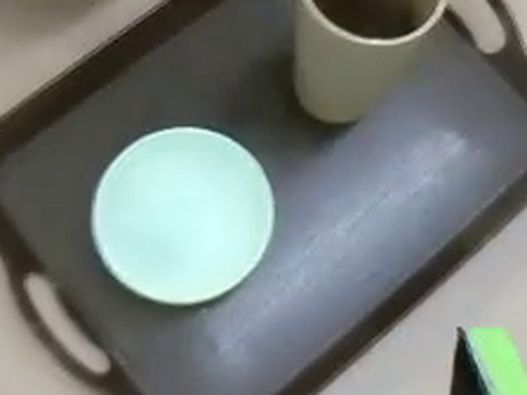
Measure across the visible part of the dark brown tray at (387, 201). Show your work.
Actual size ≈ 28.4 cm
Edges: (145, 17), (395, 320)
Size in the image = √((395 - 145)² + (320 - 17)²) = 393 px
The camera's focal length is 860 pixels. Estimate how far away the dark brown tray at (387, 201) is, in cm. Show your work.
Depth = focal length · actual size / size in the image = 860 · 28.4 / 393 = 62.1 cm
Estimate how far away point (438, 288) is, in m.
0.59
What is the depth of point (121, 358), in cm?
55.8
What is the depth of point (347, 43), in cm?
47.8
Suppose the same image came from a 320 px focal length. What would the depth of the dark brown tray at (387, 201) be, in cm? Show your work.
Depth = focal length · actual size / size in the image = 320 · 28.4 / 393 = 23.1 cm
